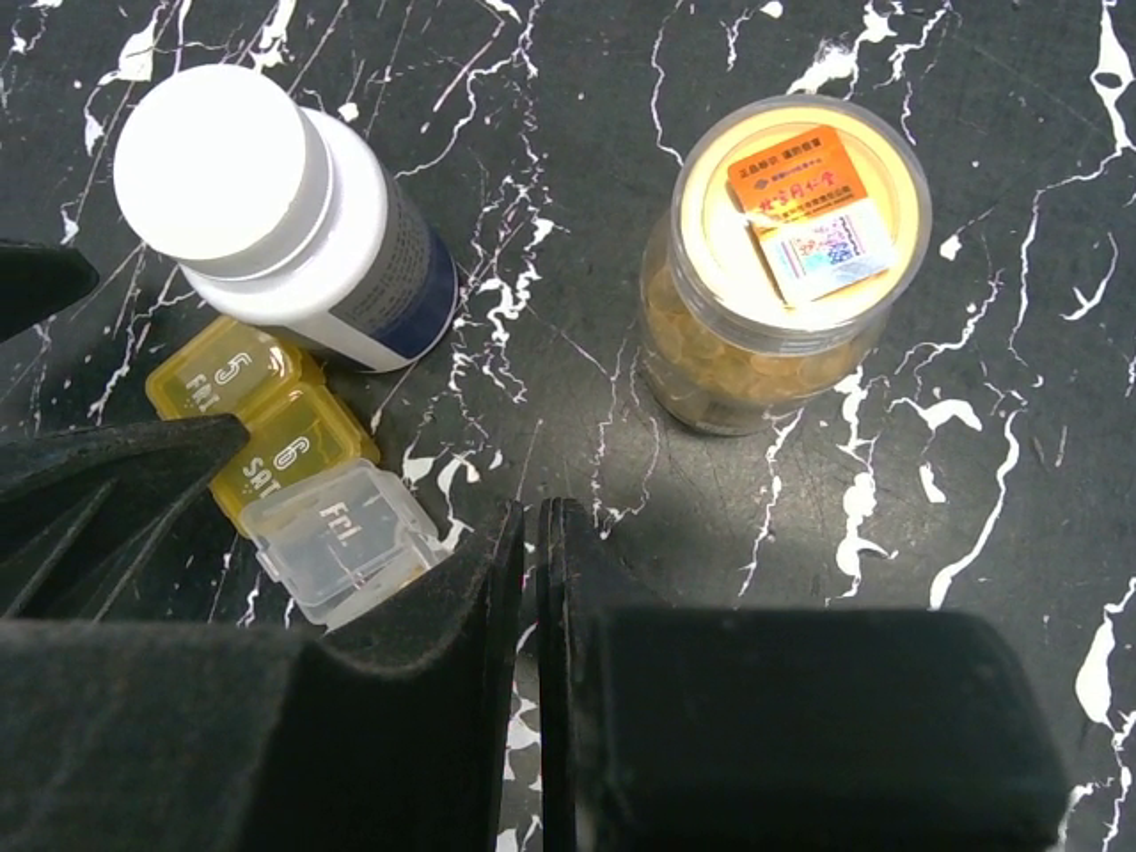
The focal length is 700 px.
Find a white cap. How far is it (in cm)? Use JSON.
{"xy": [222, 167], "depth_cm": 12.9}
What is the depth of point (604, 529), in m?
0.200
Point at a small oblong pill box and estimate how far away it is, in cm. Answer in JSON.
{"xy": [235, 364], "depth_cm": 19.2}
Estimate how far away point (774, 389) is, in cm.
13.6
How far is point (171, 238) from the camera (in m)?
0.129
